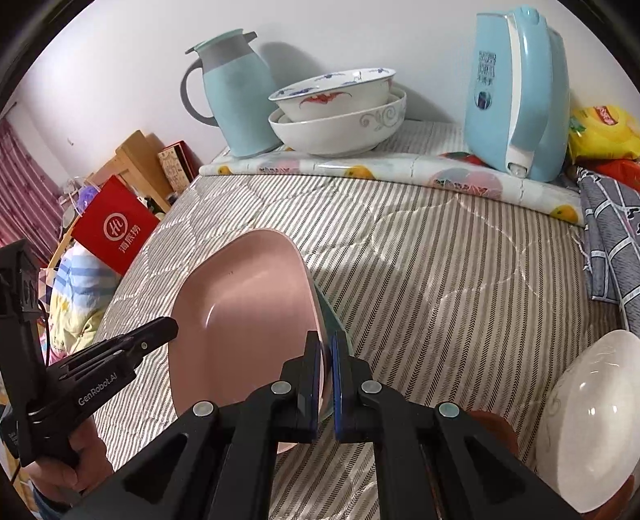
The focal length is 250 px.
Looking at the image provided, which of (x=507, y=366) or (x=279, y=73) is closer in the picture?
(x=507, y=366)

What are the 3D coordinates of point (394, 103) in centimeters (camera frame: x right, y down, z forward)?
(8.5, -18.3, 24.0)

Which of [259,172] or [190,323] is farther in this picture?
[259,172]

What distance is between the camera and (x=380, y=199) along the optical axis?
26.4 centimetres

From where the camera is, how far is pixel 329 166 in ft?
0.968

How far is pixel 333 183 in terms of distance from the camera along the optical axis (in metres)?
0.303

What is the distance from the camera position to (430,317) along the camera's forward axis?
178 mm

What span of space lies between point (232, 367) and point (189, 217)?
0.294m

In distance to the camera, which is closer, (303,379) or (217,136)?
(303,379)

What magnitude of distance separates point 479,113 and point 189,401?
15.92 inches

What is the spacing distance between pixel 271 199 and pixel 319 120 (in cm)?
12.5

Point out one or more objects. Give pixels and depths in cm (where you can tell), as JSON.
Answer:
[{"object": "teal plate", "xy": [334, 318]}, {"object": "checked cloth", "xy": [617, 249]}, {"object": "white bowl", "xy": [593, 416]}, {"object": "pink squarish plate", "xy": [243, 314], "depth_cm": 20.1}]

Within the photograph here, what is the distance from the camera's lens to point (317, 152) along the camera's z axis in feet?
0.962

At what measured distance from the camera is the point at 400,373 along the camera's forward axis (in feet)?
0.526

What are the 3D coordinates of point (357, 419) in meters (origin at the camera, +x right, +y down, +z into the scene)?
(0.011, 0.048, 0.064)

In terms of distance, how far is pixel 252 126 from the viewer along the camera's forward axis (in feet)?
1.210

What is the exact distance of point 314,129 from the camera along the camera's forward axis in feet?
0.840

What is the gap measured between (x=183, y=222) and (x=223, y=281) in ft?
0.739
